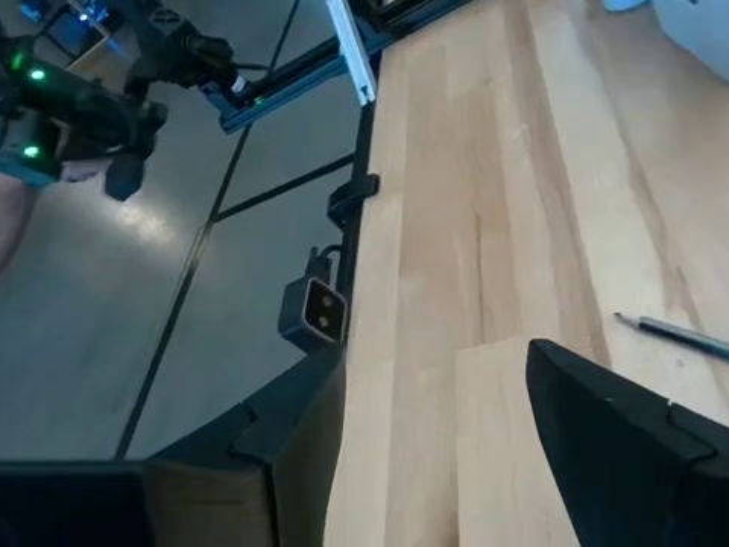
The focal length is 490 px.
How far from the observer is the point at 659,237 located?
284mm

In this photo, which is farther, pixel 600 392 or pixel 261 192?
pixel 261 192

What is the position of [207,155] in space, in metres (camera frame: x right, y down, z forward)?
(-0.985, -0.740, 3.146)

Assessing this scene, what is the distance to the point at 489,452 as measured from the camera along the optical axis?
0.892 ft

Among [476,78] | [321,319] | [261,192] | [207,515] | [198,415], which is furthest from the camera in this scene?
[261,192]

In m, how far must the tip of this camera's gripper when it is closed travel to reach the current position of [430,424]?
0.21

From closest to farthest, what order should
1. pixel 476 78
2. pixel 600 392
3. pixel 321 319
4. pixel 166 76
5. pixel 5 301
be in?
1. pixel 600 392
2. pixel 321 319
3. pixel 476 78
4. pixel 166 76
5. pixel 5 301

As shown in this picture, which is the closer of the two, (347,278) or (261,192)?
(347,278)

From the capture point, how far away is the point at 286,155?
2.53 meters

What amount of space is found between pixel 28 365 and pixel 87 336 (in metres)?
0.55

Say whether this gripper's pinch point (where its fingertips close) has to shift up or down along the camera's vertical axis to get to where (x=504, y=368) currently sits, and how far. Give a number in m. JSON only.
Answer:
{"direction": "down", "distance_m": 0.038}

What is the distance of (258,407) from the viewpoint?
7.3cm

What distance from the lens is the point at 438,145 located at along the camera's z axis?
1.502 feet

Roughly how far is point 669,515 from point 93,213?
425.3 cm

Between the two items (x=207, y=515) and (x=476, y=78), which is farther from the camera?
(x=476, y=78)

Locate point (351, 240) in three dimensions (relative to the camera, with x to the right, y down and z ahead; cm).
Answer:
(-1.1, -3.0, 45.0)

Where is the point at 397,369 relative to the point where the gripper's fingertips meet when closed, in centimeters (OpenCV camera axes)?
(0.7, 4.8, 23.3)

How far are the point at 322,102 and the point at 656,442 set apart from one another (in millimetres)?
2769

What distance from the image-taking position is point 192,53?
0.66 meters

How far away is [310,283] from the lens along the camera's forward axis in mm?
367

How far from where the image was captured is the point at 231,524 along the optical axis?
4.9cm

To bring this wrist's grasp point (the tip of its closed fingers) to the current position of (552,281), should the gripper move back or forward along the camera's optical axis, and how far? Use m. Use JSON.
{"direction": "forward", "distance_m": 0.201}

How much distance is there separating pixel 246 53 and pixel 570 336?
3.77 metres

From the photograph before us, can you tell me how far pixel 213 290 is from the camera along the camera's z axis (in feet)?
7.18

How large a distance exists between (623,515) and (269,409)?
0.05m

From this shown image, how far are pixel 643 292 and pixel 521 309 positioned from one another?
71mm

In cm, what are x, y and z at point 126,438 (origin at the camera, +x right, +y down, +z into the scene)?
(-91.9, 64.0, 193.7)
